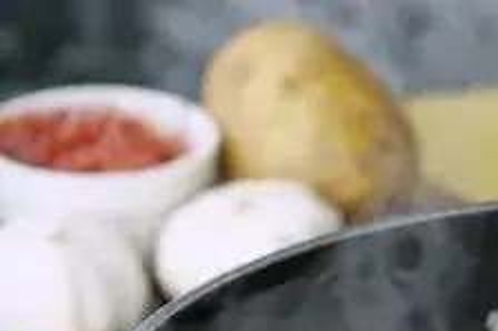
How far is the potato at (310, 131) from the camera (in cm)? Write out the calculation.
Edges: (215, 119), (408, 119)
Real size ≈ 7.6 cm
Size in pixels = 408 − 215 = 193 px
Focal length ≈ 2160 px
Depth = focal length × real size ÷ size in pixels = 2160 × 7.6 ÷ 193 = 85.1 cm
